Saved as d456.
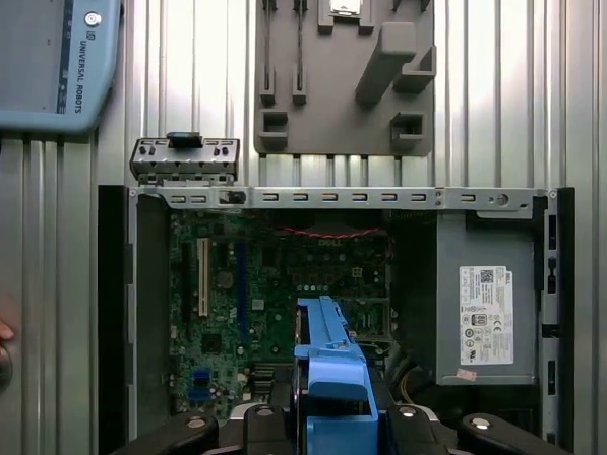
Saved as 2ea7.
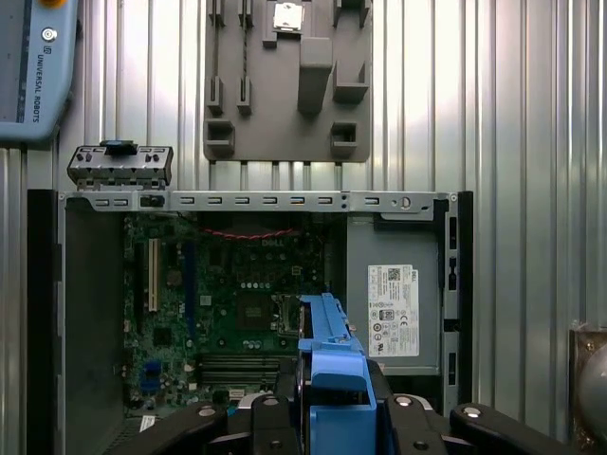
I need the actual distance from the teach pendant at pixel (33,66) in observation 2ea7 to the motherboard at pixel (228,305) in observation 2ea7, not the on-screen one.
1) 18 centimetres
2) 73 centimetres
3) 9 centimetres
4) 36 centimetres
4
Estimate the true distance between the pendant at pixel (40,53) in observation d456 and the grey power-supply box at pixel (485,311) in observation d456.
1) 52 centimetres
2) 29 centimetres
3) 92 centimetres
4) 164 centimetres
1
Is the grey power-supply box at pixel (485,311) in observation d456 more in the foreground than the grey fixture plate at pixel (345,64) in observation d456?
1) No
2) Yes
2
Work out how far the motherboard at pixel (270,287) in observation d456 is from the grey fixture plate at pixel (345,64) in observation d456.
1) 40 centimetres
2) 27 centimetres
2
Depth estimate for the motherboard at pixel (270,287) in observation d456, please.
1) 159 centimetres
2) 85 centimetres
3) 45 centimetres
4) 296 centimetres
3
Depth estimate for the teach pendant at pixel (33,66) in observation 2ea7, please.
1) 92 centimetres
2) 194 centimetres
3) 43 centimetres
3
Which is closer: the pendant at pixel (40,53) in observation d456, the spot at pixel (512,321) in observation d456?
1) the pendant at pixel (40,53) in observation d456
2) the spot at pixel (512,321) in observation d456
2
